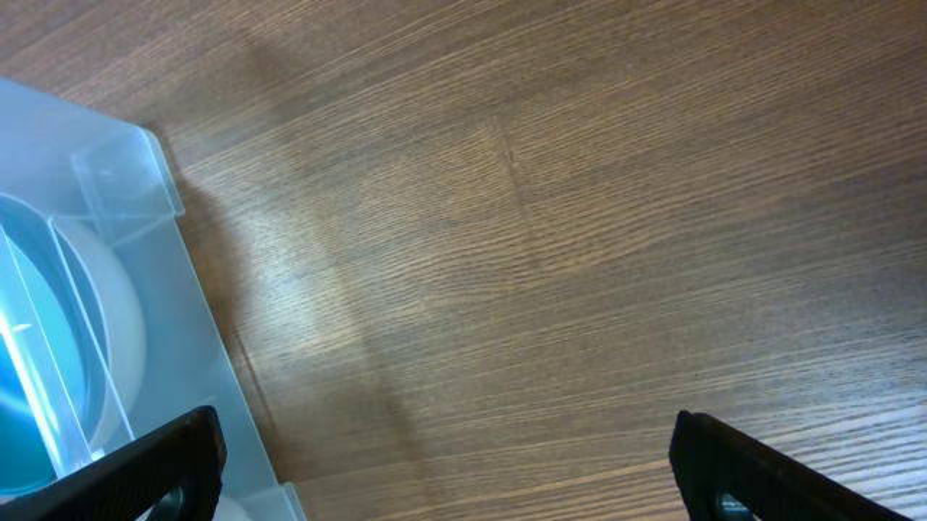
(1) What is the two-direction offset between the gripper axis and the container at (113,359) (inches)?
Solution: Move 7.0 inches left and 2.9 inches down.
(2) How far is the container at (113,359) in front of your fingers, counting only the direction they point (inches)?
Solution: Approximately 4.8 inches.
